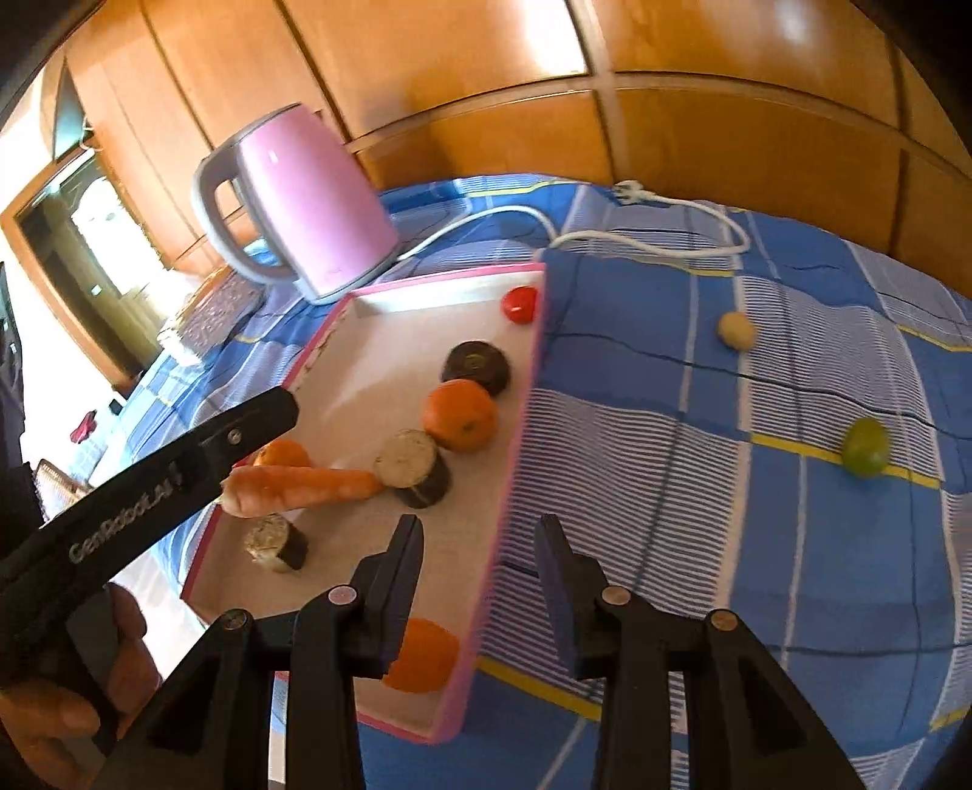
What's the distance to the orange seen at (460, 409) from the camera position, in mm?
About 186mm.
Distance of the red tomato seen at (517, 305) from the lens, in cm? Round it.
About 25cm.
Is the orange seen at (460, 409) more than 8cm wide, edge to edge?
Nope.
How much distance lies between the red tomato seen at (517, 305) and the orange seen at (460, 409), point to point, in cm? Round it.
About 10cm.
